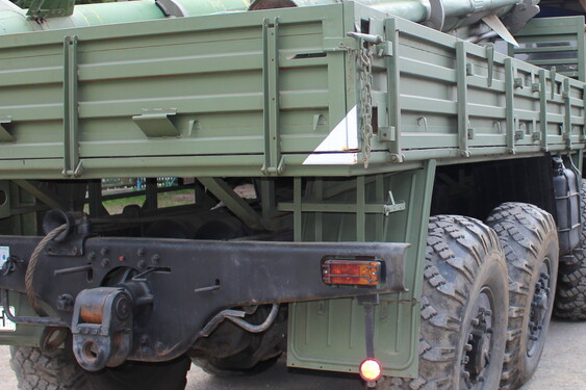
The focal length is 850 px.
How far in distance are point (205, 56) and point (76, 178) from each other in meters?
0.76

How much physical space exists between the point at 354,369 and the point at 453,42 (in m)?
1.44

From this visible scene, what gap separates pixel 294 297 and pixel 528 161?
294 cm

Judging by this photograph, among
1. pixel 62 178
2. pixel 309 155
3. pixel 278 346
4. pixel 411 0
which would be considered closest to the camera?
pixel 309 155

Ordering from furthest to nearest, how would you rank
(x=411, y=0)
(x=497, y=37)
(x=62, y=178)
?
1. (x=497, y=37)
2. (x=411, y=0)
3. (x=62, y=178)

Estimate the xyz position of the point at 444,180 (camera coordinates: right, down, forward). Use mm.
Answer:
(975, -94, 5435)

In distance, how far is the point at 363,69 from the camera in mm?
2786

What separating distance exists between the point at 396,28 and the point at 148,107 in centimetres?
93

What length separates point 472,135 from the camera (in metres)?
3.69

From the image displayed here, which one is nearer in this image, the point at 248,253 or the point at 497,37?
the point at 248,253

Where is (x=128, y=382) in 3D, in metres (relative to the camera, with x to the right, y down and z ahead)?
(-0.81, 0.92, 4.20)

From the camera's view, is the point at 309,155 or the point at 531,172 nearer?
the point at 309,155

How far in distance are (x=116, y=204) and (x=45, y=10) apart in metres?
1.11

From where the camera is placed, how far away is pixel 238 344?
12.0ft

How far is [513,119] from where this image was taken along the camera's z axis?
4275 millimetres

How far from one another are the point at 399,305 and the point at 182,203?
1.84 m

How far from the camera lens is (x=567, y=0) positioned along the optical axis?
16285 millimetres

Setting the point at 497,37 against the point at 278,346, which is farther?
the point at 497,37

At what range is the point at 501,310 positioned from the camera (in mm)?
3919

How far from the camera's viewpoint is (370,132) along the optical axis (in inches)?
109

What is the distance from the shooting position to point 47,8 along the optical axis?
4146 millimetres

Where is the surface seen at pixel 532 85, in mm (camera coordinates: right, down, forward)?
(1348, -615, 4773)

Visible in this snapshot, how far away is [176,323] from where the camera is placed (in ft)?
10.9
